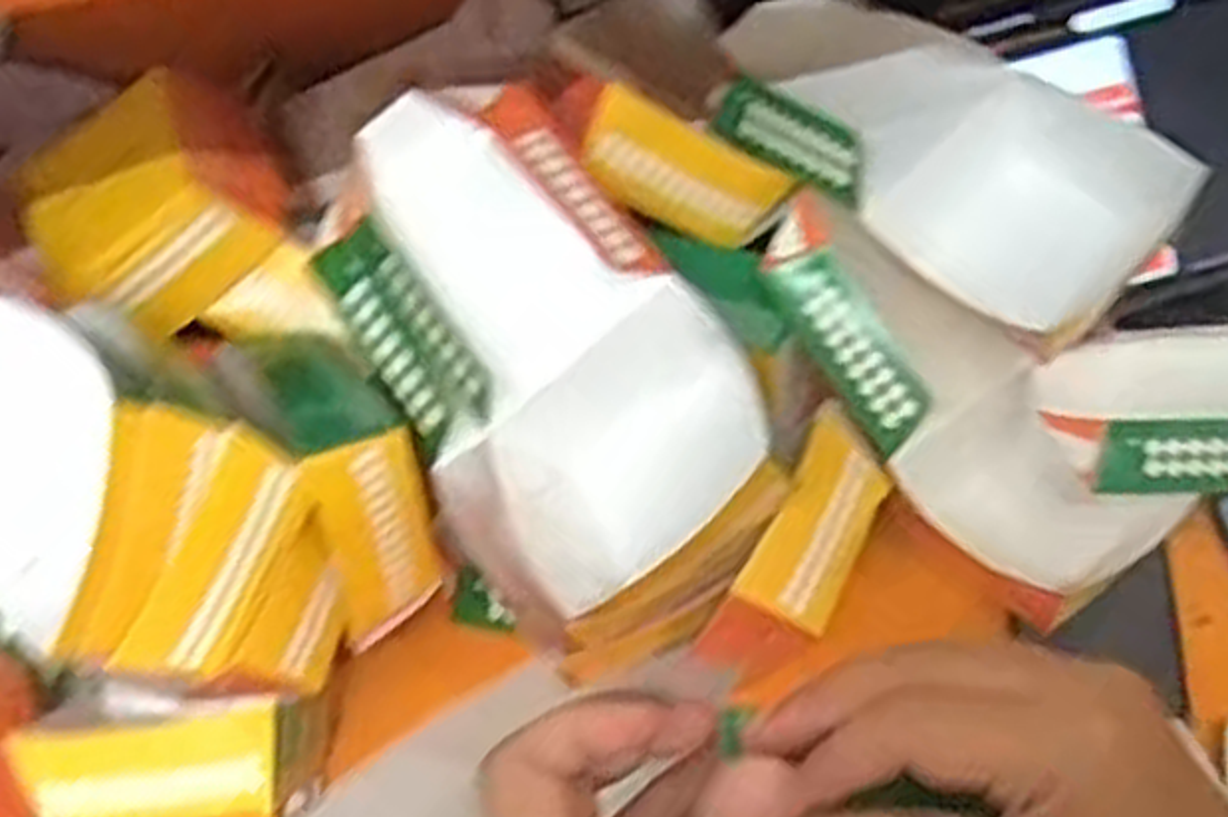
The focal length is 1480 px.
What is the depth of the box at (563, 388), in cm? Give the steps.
Edges: (353, 136), (731, 586)
Actual size ≈ 25.1 cm
Size in pixels = √((731 - 353)² + (586 - 136)²) = 588 px
Depth = focal length · actual size / size in pixels = 1480 · 25.1 / 588 = 63.2 cm
